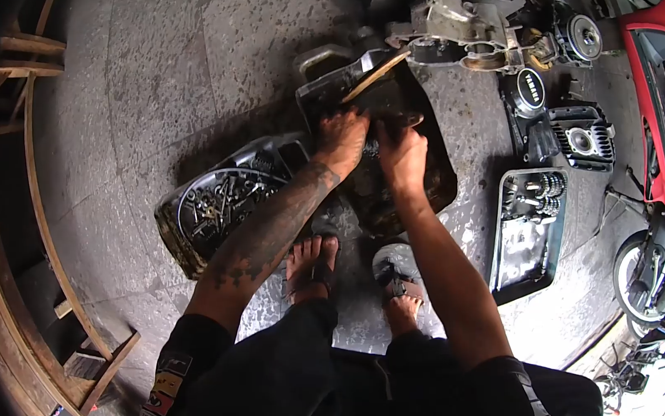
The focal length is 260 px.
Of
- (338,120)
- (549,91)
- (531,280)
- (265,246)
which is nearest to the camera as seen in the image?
(265,246)

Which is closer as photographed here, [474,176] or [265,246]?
[265,246]

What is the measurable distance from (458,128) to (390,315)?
411 mm

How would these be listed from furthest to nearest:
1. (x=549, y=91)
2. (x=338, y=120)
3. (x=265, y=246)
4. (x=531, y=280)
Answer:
(x=531, y=280)
(x=549, y=91)
(x=338, y=120)
(x=265, y=246)

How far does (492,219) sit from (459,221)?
0.291 feet

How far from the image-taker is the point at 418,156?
13.56 inches

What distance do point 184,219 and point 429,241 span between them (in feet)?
1.520

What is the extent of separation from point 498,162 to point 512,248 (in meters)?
0.232

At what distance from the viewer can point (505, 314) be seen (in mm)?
587

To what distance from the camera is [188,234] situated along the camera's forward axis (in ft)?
1.546

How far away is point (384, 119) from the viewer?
38.0 centimetres

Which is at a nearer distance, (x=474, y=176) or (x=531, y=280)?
(x=474, y=176)

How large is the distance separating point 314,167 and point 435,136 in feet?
0.677

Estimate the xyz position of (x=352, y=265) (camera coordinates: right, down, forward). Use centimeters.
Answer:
(4.1, 11.8, 52.2)

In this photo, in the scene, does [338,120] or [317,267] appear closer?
[338,120]

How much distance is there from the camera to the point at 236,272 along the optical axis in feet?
0.844

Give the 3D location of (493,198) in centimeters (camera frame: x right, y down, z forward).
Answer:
(36.2, -2.1, 49.7)

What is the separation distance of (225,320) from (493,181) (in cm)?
56.6

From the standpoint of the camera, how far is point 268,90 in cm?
43.1

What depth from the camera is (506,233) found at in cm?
52.0

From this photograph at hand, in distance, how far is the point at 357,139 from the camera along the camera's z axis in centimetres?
35.9

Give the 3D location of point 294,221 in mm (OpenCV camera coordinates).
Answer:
(-46, 16, 305)

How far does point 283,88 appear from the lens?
17.01 inches
